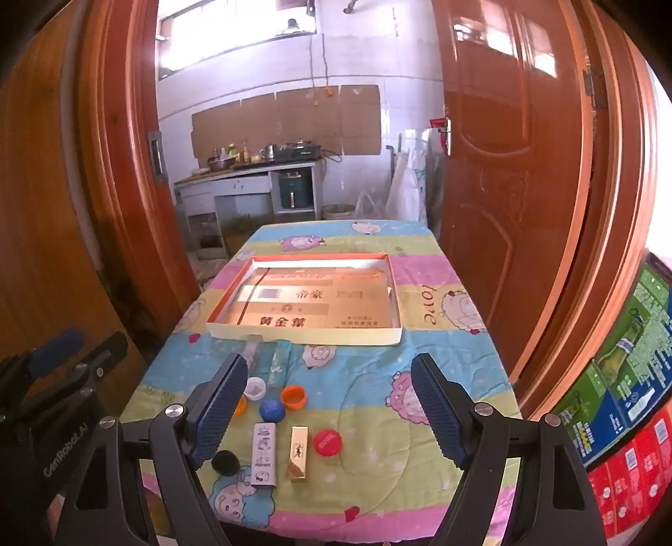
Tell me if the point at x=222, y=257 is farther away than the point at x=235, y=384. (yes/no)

yes

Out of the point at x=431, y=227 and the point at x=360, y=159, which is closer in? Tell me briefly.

Should be the point at x=431, y=227.

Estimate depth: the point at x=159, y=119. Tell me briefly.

About 1.86 m.

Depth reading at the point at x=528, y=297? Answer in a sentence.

I'd estimate 0.54 m.

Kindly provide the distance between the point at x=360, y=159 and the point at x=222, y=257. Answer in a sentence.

It comes to 1.48 m.

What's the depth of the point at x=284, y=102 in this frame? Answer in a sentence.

I'd say 1.81 m.

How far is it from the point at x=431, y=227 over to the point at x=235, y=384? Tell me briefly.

Straight line: 1.83 m.

